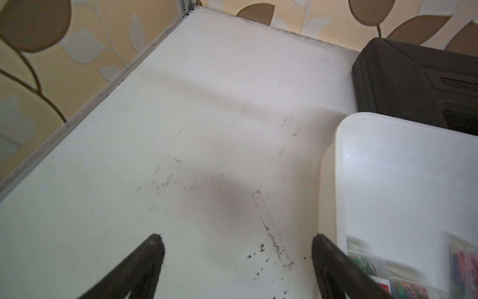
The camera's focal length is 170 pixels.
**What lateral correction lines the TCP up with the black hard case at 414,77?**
Right by 0.263 metres

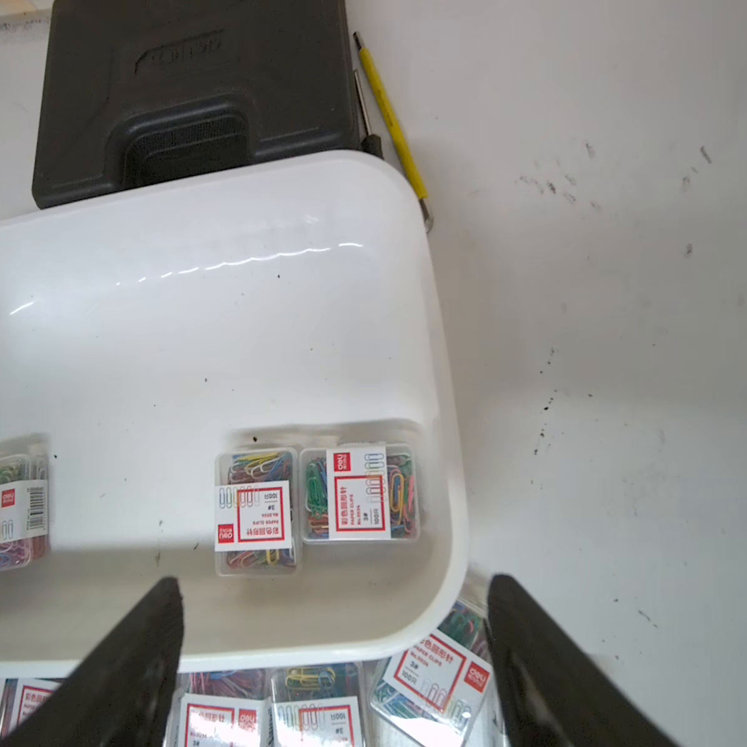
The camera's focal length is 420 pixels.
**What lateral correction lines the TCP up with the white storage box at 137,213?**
Left by 0.125 metres

